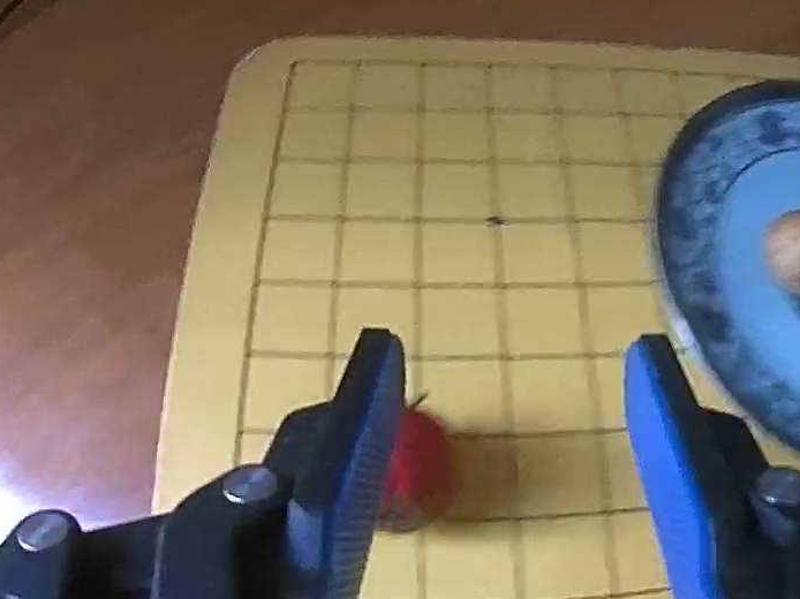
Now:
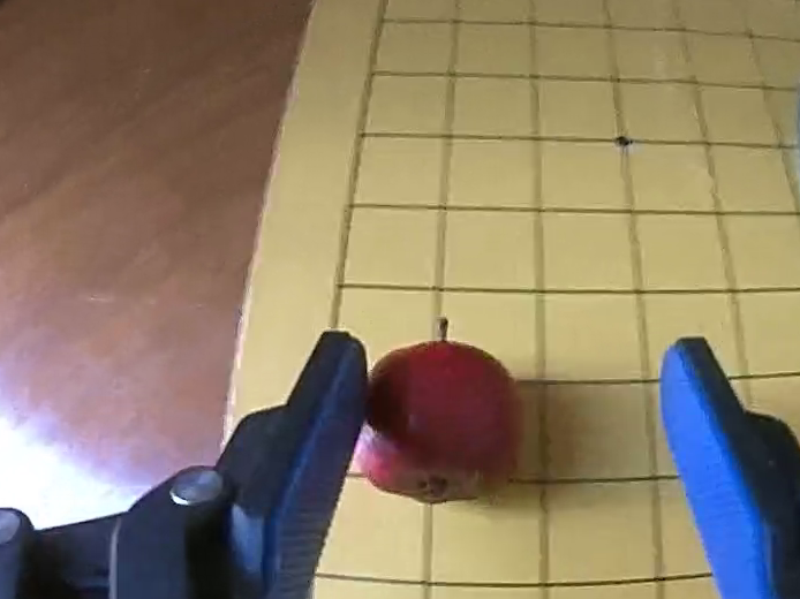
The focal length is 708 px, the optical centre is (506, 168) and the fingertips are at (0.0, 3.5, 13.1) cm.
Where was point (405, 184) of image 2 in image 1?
[304, 262]
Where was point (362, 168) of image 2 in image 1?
[267, 247]
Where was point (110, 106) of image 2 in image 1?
[46, 183]
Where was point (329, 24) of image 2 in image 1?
[240, 109]
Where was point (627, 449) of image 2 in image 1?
[494, 495]
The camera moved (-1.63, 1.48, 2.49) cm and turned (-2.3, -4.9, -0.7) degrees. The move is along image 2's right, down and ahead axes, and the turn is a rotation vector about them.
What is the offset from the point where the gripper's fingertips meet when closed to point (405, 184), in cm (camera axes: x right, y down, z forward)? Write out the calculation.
Same point in image 1: (304, 262)
Lens distortion: too large to triangulate
Estimated depth ~ 18.0 cm
Right of the camera = (x - centre x) * depth / focal length = (405 - 506) * 18.0 / 708 = -2.6 cm
Down from the camera = (y - centre y) * depth / focal length = (184 - 168) * 18.0 / 708 = 0.4 cm
Offset = (right, down, depth) - fingertips = (-2.6, 0.4, 18.0) - (0.0, 3.5, 13.1) = (-2.6, -3.1, 4.9) cm
Would the fingertips close on that exact spot? no
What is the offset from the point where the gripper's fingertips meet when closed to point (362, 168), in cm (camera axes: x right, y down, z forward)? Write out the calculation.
Same point in image 1: (267, 247)
Lens distortion: too large to triangulate
Estimated depth ~ 18.2 cm
Right of the camera = (x - centre x) * depth / focal length = (362 - 506) * 18.2 / 708 = -3.7 cm
Down from the camera = (y - centre y) * depth / focal length = (168 - 168) * 18.2 / 708 = 0.0 cm
Offset = (right, down, depth) - fingertips = (-3.7, 0.0, 18.2) - (0.0, 3.5, 13.1) = (-3.7, -3.5, 5.1) cm
Would the fingertips close on that exact spot? no
